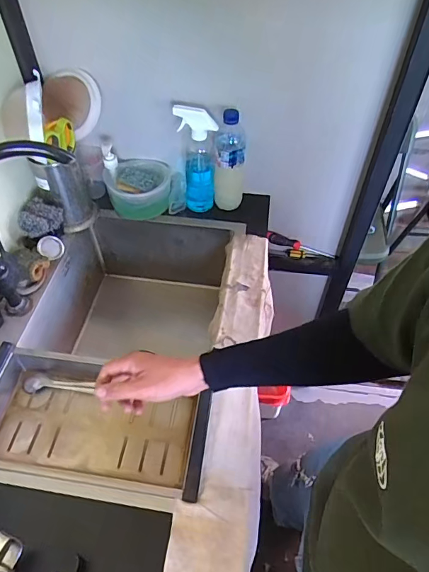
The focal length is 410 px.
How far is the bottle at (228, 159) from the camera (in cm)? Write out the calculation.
Edge pixels: (230, 107), (230, 211)
True size across the view ≈ 22.6 cm
Size in pixels = 211 - 107 = 104 px
Depth = focal length * true size / size in pixels = 410 * 22.6 / 104 = 89.1 cm
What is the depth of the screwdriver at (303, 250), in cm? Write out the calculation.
Edge pixels: (266, 234), (334, 258)
True size across the view ≈ 19.9 cm
Size in pixels = sqrt((334 - 266)^2 + (258 - 234)^2) = 72 px
Depth = focal length * true size / size in pixels = 410 * 19.9 / 72 = 113.3 cm
